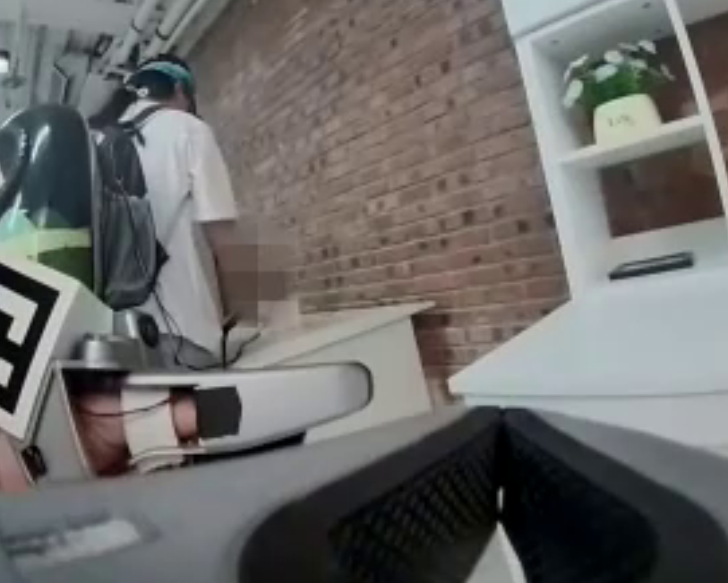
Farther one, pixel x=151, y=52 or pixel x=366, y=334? pixel x=151, y=52
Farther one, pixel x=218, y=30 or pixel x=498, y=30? pixel x=218, y=30
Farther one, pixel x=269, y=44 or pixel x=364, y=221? pixel x=269, y=44
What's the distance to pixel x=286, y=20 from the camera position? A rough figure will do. 5 ft
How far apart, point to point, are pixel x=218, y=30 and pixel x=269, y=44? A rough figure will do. 2 ft
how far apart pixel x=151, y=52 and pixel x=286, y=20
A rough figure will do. 4 ft
